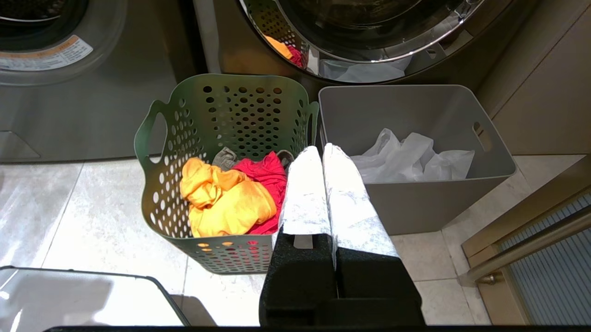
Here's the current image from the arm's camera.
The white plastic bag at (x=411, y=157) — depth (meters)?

The depth is 0.663 m.

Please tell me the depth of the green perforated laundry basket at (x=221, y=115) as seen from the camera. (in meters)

Its depth is about 0.730 m.

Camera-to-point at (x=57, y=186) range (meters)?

Depth: 0.801 m.

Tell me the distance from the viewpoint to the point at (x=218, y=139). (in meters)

Maybe 0.785 m.

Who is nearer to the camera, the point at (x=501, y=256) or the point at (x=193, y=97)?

The point at (x=501, y=256) is closer.

